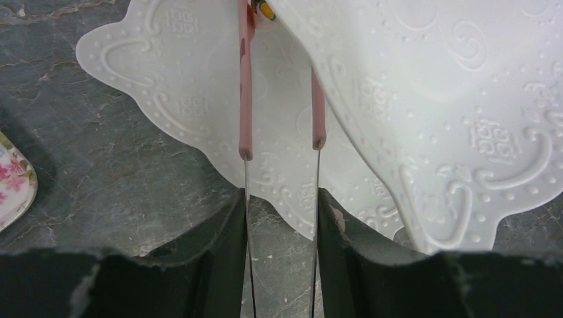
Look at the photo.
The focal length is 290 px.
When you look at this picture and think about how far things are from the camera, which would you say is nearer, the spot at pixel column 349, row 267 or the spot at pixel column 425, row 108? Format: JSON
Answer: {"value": "spot at pixel column 349, row 267"}
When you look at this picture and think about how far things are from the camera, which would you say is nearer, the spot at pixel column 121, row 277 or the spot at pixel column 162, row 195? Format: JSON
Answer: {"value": "spot at pixel column 121, row 277"}
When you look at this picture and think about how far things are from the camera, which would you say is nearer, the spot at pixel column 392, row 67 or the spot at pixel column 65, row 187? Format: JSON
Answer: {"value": "spot at pixel column 392, row 67"}
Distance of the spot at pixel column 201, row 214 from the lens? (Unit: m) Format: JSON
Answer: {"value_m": 0.196}
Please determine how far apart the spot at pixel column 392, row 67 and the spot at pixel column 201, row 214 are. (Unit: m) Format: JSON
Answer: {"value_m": 0.154}
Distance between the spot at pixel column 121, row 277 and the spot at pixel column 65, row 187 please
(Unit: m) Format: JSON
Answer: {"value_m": 0.182}
